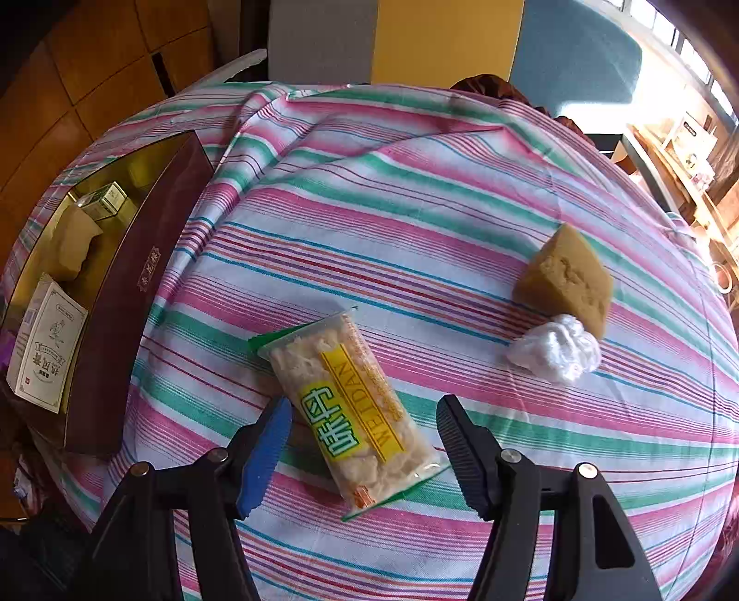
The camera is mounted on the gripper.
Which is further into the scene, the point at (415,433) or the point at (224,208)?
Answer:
point at (224,208)
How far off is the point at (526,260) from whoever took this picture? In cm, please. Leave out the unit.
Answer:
18.8
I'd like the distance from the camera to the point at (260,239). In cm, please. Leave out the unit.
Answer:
18.7
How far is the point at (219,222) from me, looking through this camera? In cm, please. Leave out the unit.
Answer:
19.9
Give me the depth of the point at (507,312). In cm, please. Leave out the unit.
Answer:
17.2
